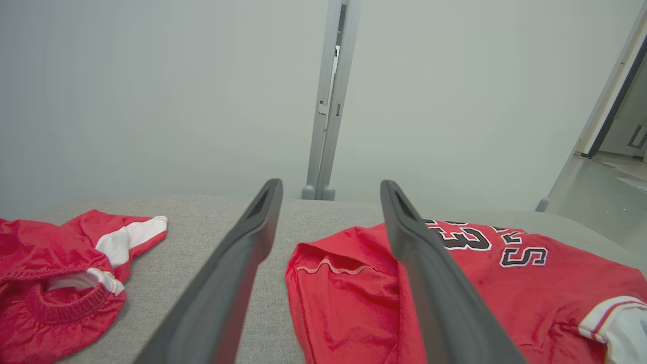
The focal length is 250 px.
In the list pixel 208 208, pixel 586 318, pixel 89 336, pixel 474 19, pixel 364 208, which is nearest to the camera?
pixel 89 336

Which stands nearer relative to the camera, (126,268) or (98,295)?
(98,295)

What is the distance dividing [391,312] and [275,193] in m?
0.213

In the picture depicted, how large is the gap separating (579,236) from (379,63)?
587mm

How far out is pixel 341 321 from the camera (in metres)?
0.227

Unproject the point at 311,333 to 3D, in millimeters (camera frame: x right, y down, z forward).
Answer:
(-10, 134, 204)

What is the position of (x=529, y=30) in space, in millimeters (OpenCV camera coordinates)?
(614, -427, 703)

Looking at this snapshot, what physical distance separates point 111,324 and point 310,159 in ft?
1.927

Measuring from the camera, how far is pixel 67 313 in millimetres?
176

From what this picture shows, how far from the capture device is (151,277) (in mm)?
247

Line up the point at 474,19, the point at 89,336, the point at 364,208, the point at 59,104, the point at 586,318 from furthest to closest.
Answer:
1. the point at 474,19
2. the point at 59,104
3. the point at 364,208
4. the point at 586,318
5. the point at 89,336

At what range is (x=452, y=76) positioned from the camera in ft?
2.341

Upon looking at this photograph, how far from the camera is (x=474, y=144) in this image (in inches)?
32.35

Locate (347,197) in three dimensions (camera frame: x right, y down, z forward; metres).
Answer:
(0.079, 0.079, 0.818)

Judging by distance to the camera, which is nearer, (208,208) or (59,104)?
(208,208)

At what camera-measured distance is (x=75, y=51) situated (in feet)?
1.731

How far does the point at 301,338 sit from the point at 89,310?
0.563ft

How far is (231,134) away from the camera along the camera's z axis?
67.1cm

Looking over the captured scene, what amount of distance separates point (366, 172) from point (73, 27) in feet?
2.663

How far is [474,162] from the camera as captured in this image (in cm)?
85.2

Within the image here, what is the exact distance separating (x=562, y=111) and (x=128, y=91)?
4.415 ft

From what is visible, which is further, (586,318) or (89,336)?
(586,318)

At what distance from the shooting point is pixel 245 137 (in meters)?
0.681
